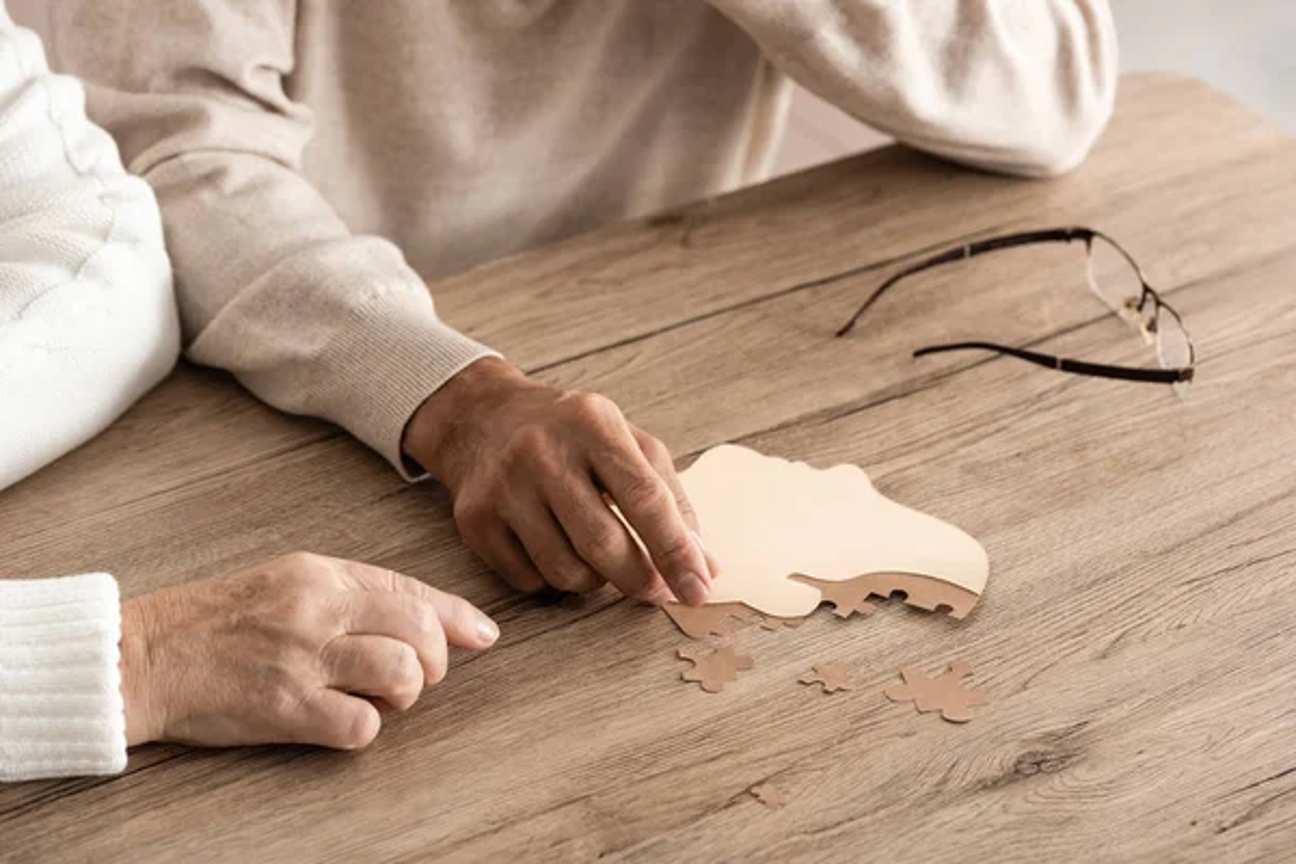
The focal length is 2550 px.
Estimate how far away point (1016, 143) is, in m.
1.31
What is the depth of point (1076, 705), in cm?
99.5
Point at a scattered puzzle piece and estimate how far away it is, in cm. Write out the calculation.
Pixel: (938, 692)
Edge pixels: (891, 685), (986, 700)
Span in the image = sqrt((986 - 891)^2 + (700 - 685)^2) = 96 px
Physical span: about 3.8 cm
Depth = focal length * physical span / span in the image = 2550 * 3.8 / 96 = 100.9 cm
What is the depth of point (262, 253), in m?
1.18
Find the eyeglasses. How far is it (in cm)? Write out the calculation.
Pixel: (1104, 284)
Edge pixels: (901, 271), (1186, 331)
Span in the image = sqrt((1186 - 901)^2 + (331 - 271)^2) = 291 px
Physical span: about 14.0 cm
Depth = focal length * physical span / span in the image = 2550 * 14.0 / 291 = 122.7 cm
